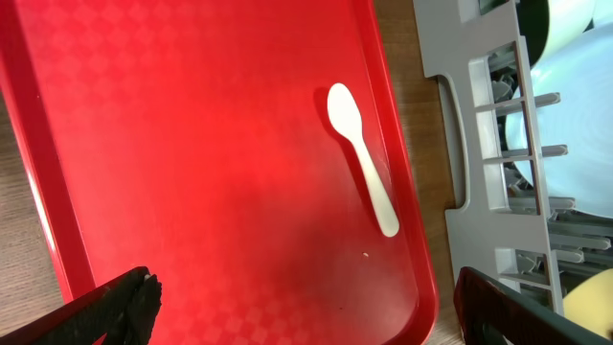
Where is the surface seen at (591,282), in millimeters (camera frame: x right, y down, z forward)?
(275, 105, 298)

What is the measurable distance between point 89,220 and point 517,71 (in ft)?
1.183

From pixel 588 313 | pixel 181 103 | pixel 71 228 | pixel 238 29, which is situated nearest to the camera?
pixel 71 228

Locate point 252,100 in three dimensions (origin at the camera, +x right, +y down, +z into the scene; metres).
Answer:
(-0.047, -0.064, 0.270)

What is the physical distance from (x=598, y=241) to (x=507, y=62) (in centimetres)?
20.7

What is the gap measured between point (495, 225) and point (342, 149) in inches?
6.71

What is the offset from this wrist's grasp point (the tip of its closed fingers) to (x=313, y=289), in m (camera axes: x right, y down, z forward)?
(0.007, 0.073, 0.189)

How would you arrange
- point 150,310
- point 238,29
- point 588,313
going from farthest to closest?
1. point 588,313
2. point 238,29
3. point 150,310

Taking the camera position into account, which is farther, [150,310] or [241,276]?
[241,276]

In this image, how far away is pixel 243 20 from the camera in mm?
270

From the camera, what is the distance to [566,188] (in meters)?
0.327

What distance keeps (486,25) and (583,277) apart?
0.261 m

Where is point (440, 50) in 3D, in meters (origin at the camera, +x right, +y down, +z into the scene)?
(0.142, -0.131, 0.328)

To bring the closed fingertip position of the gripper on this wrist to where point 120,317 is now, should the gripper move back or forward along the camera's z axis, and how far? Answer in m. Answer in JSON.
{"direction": "back", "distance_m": 0.017}

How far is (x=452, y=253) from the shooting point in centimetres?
35.4

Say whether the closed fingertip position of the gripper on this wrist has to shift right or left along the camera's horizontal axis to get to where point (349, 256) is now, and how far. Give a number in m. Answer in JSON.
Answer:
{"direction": "right", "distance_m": 0.042}

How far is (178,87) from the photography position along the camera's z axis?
246 millimetres

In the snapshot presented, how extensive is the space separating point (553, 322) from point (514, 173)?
0.927 ft

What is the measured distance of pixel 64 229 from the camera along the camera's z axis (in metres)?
0.206

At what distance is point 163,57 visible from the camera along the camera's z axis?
0.243 metres

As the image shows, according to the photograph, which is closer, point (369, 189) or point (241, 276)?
point (241, 276)

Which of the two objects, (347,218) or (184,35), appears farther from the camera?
(347,218)

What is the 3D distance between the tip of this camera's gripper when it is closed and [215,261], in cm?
17.7

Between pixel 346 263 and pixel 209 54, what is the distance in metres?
0.223

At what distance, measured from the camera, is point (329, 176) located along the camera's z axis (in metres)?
0.295

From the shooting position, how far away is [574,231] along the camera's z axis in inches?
13.17

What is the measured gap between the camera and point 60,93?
215 millimetres
